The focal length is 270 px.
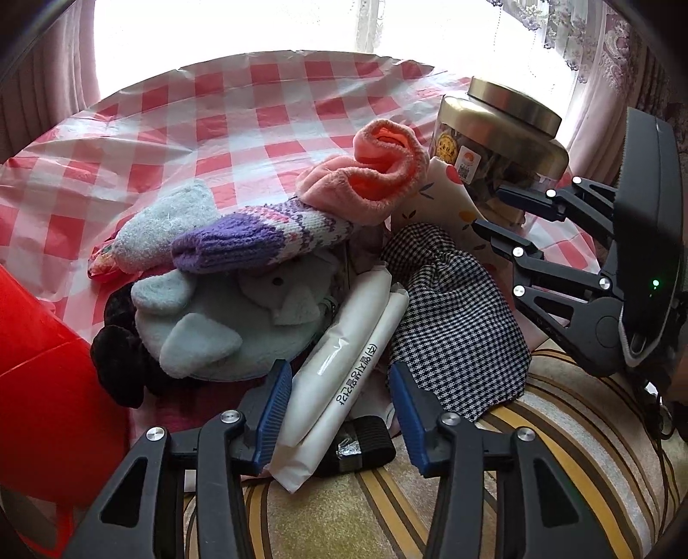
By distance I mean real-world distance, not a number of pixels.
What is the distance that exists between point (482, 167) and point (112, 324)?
0.958 ft

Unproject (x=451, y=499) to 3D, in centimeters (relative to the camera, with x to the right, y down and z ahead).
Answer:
(2.6, 4.7, 4.4)

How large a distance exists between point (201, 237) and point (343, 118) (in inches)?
17.79

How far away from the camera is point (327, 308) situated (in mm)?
158

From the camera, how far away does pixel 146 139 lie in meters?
0.29

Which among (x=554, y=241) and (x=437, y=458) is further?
(x=554, y=241)

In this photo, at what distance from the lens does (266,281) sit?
0.484ft

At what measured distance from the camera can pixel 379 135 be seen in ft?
0.48

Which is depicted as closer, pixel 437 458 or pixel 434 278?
pixel 437 458

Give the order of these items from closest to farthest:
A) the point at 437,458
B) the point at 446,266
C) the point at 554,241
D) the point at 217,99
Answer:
the point at 437,458 < the point at 446,266 < the point at 554,241 < the point at 217,99

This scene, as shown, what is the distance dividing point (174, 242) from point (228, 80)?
18.10 inches

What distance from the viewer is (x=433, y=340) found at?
0.506ft

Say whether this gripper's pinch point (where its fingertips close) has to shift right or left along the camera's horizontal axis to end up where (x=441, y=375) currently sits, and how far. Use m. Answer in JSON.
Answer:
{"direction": "right", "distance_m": 0.060}

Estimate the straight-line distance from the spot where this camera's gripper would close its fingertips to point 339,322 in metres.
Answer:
0.02

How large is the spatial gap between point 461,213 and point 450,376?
0.404 ft

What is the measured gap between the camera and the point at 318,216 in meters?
0.14

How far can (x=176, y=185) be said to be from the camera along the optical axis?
11.57 inches

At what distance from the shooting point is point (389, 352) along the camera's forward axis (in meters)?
0.16

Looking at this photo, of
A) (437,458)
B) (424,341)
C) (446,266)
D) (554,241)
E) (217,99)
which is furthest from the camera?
(217,99)

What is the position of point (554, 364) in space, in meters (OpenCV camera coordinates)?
(0.166, 0.052, 0.149)

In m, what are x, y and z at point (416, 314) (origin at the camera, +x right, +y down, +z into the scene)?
(0.050, 0.012, 0.165)

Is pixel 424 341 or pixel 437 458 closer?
pixel 437 458

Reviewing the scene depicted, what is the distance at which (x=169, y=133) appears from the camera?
329 mm

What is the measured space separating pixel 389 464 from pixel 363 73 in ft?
2.12

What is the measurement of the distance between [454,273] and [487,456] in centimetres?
13.6

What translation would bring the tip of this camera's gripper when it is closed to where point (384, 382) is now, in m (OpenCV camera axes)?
(0.029, 0.020, 0.031)

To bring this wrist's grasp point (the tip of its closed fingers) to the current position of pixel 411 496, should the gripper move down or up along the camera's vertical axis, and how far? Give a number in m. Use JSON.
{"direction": "down", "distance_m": 0.058}
